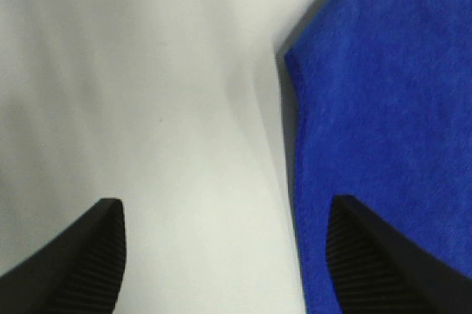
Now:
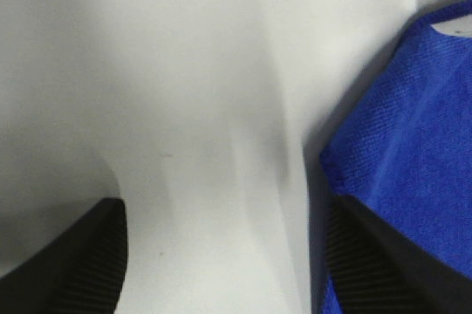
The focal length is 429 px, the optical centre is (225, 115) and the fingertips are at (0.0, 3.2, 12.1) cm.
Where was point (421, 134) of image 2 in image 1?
[383, 48]
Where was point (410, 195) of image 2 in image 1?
[376, 102]
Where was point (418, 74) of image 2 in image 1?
out of view
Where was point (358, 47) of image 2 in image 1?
out of view
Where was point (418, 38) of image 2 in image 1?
out of view
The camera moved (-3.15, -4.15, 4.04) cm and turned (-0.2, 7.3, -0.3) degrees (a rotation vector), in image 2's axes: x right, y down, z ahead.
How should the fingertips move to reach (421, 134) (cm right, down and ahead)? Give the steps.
Same point in image 1: (383, 48)
Lens distortion: small
Corrected for the turn = (383, 48) rotated by (0.2, -7.3, 0.3) degrees = (324, 50)
Parallax in x = 324 - 421 = -97 px
Pixels from centre = 324 - 225 = 99 px
Depth = (focal length * move right - pixels from centre * move ahead) / parallax = (429 * (-3.15) - 99 * 4.04) / (-97) = (-1351.35 - 399.96) / (-97) = -1751.31 / (-97) = 18.1 cm
Right of the camera = (x - centre x) * depth / focal length = (421 - 225) * 18.1 / 429 = 8.3 cm
Down from the camera = (y - centre y) * depth / focal length = (134 - 115) * 18.1 / 429 = 0.8 cm
From the fingertips = (right, down, depth) - fingertips = (8.3, 0.8, 18.1) - (0.0, 3.2, 12.1) = (8.3, -2.4, 6.0) cm
Between the fingers? no
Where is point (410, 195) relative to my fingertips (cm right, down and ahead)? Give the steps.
Same point in image 1: (376, 102)
Lens distortion: small
Corrected for the turn = (376, 102) rotated by (0.2, -7.3, 0.3) degrees = (317, 102)
Parallax in x = 317 - 410 = -93 px
Pixels from centre = 317 - 225 = 92 px
Depth = (focal length * move right - pixels from centre * move ahead) / parallax = (429 * (-3.15) - 92 * 4.04) / (-93) = (-1351.35 - 371.68) / (-93) = -1723.03 / (-93) = 18.5 cm
Right of the camera = (x - centre x) * depth / focal length = (410 - 225) * 18.5 / 429 = 8.0 cm
Down from the camera = (y - centre y) * depth / focal length = (195 - 115) * 18.5 / 429 = 3.4 cm
From the fingertips = (right, down, depth) - fingertips = (8.0, 3.4, 18.5) - (0.0, 3.2, 12.1) = (8.0, 0.2, 6.4) cm
Between the fingers? no
